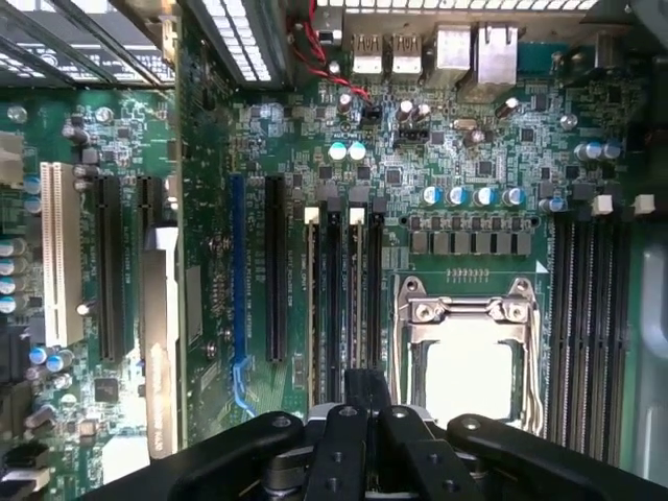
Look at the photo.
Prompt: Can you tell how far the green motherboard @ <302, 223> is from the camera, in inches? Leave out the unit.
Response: 8.0

